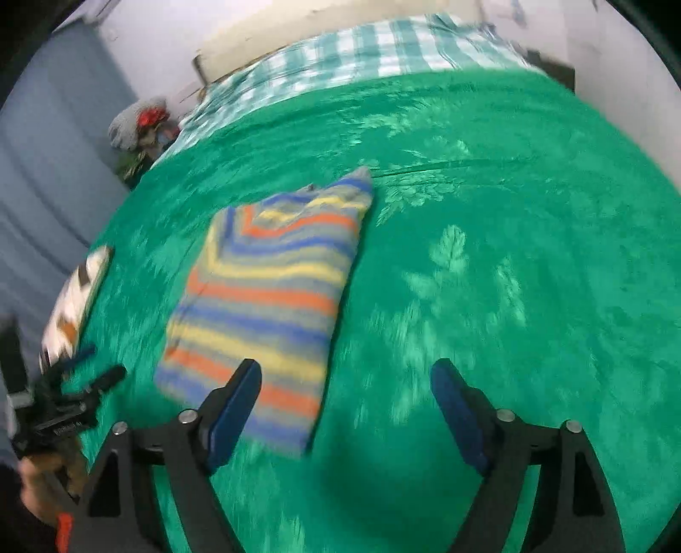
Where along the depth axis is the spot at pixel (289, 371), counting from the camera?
183 mm from the camera.
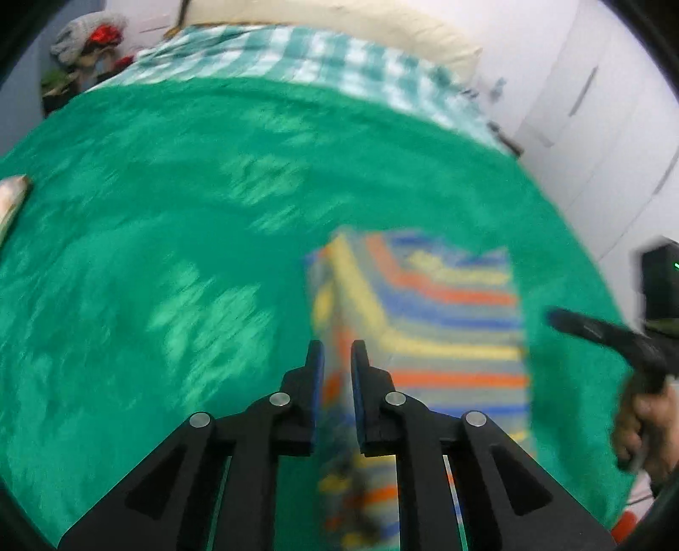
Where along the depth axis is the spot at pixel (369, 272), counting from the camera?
221 mm from the camera.
